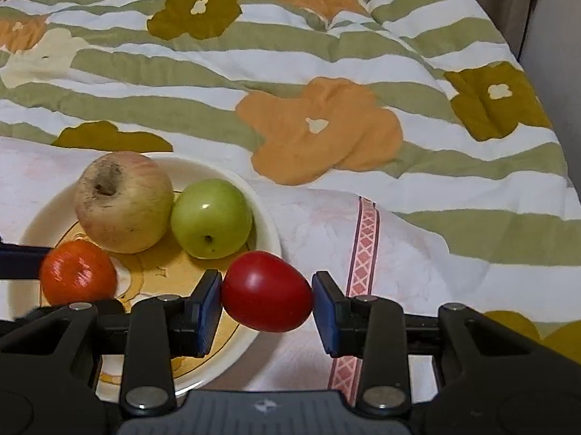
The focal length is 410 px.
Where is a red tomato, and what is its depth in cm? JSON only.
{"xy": [266, 289], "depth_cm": 13.1}
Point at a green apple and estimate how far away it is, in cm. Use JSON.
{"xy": [210, 217], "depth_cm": 25.7}
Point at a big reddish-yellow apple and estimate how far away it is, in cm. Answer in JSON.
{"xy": [124, 201], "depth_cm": 25.1}
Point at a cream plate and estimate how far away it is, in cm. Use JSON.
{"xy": [263, 225], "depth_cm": 27.2}
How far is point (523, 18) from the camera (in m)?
1.02
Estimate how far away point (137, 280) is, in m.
0.28
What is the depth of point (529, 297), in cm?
41.5
